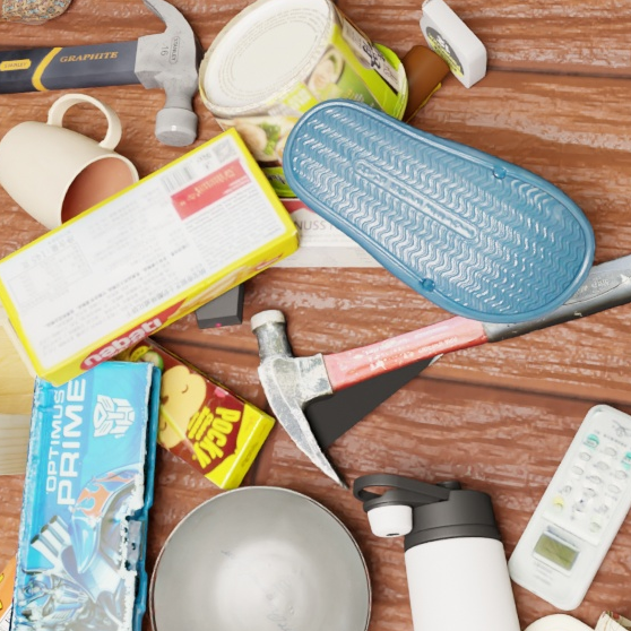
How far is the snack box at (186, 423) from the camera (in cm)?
77.7
